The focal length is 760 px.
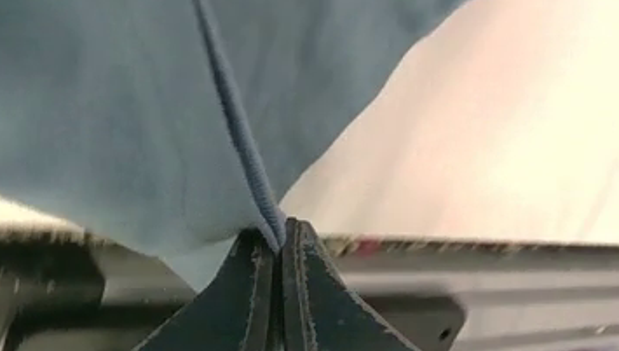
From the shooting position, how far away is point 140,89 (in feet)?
0.629

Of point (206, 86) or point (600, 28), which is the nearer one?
point (206, 86)

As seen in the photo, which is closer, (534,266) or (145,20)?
(145,20)

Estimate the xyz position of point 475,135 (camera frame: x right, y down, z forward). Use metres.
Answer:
(0.063, -0.016, 0.290)

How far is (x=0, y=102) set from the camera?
180 millimetres

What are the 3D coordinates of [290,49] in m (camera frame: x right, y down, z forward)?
(-0.006, -0.037, 0.218)

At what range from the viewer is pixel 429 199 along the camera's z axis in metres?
0.297

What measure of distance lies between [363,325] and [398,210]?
199mm

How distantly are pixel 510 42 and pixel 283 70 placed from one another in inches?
3.81

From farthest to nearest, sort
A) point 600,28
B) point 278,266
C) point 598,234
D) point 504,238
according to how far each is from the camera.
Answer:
point 598,234
point 504,238
point 600,28
point 278,266

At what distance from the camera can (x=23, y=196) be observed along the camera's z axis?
0.644 ft

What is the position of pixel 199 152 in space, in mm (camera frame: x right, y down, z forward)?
(-30, -6, 203)

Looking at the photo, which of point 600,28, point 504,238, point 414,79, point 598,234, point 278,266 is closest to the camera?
point 278,266

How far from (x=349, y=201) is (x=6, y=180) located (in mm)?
124

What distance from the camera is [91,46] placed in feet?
0.600

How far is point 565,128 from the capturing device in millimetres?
320

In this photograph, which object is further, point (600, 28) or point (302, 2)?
point (600, 28)

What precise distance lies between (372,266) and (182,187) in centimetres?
11.6

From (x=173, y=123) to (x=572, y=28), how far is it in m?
0.167

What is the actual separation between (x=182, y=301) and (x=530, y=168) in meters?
0.160

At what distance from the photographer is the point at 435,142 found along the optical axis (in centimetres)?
28.0

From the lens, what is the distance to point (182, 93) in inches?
7.70

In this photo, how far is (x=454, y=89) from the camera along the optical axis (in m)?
0.269
